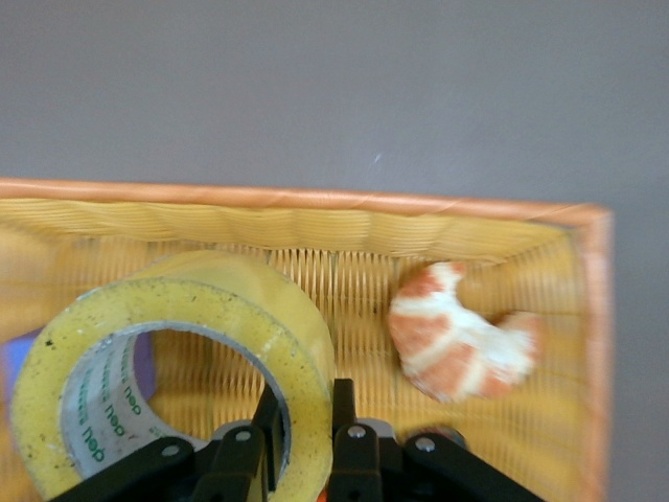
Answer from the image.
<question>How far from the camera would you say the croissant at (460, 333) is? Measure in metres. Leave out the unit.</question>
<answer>0.253</answer>
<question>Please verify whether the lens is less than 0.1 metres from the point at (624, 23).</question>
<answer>No.</answer>
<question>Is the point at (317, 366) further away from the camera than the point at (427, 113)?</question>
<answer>No.</answer>
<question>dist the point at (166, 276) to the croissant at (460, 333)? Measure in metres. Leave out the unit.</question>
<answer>0.188</answer>
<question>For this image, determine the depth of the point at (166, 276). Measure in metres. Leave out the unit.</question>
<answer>0.124</answer>
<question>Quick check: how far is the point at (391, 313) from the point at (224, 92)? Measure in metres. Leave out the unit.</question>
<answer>0.193</answer>
